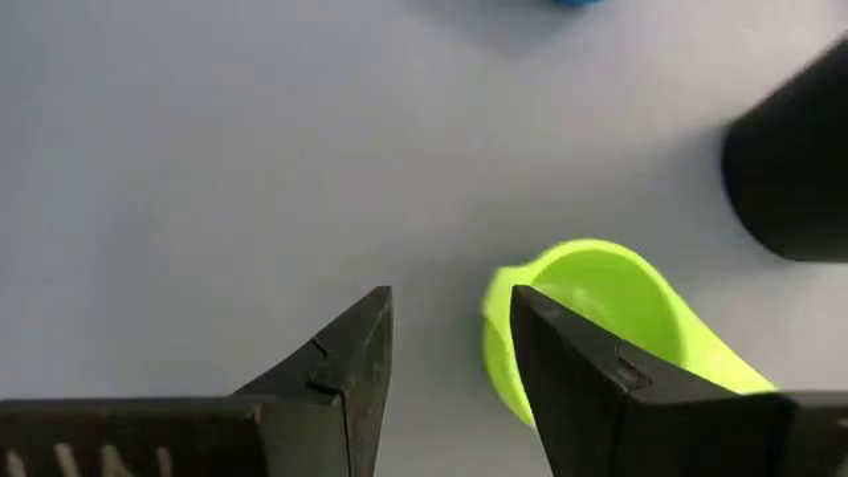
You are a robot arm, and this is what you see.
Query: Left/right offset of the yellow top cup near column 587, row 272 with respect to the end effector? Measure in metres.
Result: About 0.05 m to the right, I think.
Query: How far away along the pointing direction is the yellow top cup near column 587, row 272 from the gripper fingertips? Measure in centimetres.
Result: Around 4 cm forward.
